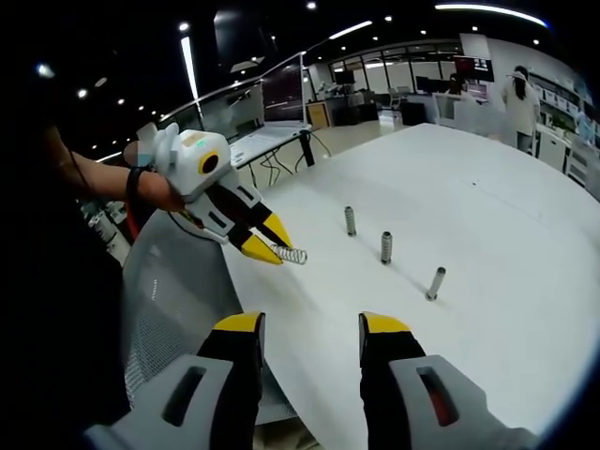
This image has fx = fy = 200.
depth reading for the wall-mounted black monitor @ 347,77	3.89 m
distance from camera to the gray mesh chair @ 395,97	4.06 m
